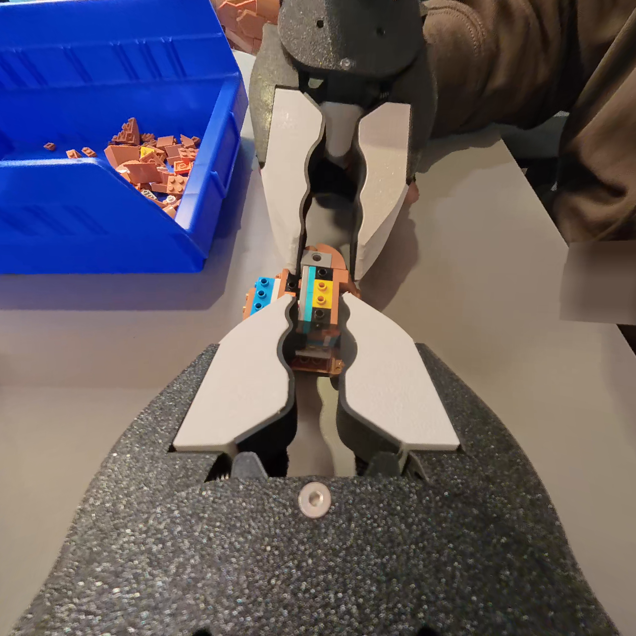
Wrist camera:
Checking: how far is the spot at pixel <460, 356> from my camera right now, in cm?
17.3 centimetres
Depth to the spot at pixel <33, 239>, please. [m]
0.176 metres
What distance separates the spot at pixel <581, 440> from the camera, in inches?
5.8 inches
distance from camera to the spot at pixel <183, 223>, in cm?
17.1 centimetres
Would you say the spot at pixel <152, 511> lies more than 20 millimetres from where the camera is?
yes
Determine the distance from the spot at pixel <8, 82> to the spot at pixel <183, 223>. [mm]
289 millimetres
